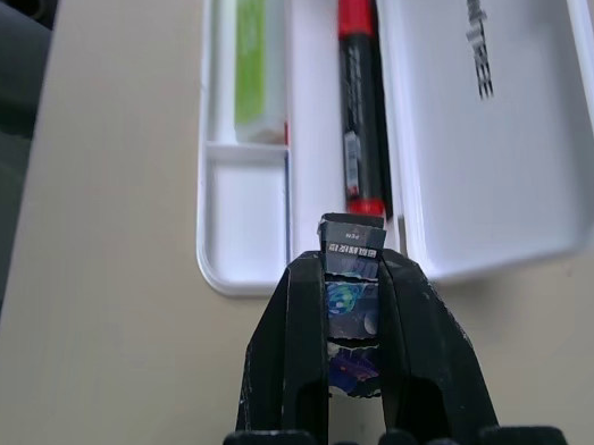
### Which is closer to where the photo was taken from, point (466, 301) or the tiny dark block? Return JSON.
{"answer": "tiny dark block"}

